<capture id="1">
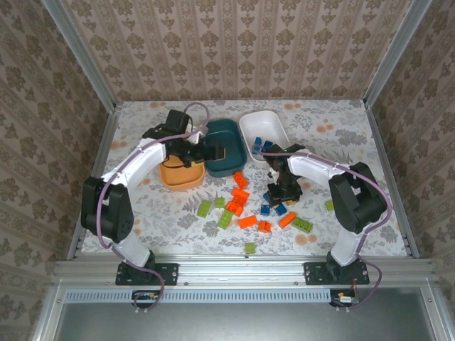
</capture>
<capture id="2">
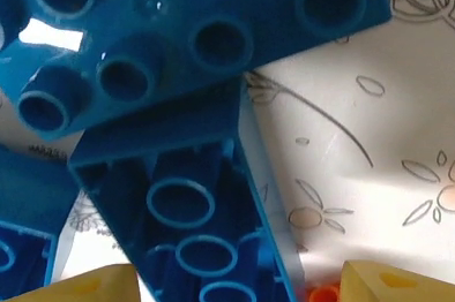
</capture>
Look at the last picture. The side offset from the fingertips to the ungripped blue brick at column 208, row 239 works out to 0.6 centimetres left.
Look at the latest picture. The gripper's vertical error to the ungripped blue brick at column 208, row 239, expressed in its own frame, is 1.1 centimetres up.
